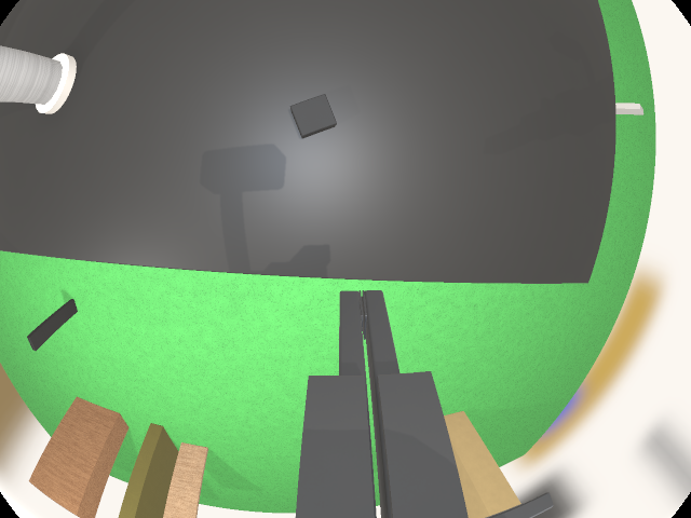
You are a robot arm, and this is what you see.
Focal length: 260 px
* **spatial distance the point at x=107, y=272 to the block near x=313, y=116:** 158.0 cm
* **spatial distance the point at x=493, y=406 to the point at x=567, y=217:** 259.5 cm
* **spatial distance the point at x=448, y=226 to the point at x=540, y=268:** 22.4 cm
